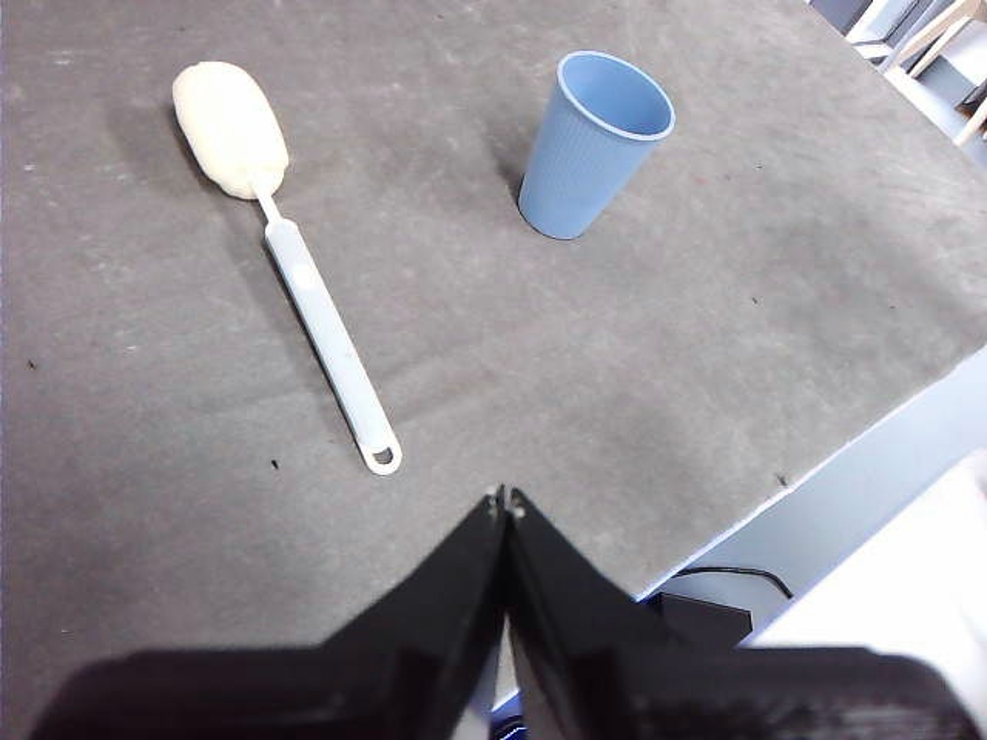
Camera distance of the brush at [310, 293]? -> 40 centimetres
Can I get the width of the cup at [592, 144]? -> 7 centimetres
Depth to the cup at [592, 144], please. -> 44 centimetres
